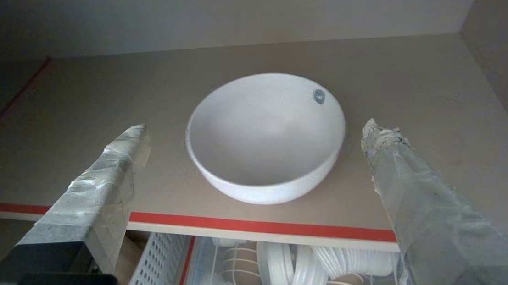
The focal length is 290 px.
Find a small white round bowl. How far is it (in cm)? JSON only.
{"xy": [265, 136], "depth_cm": 27.7}
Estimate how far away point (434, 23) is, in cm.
35.1
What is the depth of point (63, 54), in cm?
47.0
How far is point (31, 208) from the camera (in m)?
0.285
